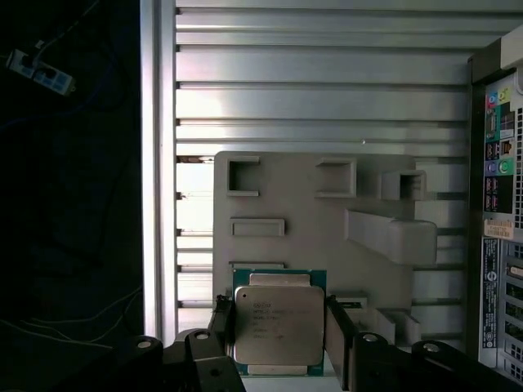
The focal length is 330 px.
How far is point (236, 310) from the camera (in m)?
0.15
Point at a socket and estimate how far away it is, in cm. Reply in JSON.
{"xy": [60, 83], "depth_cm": 114.7}
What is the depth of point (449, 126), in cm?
35.2
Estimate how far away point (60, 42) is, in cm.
115.3
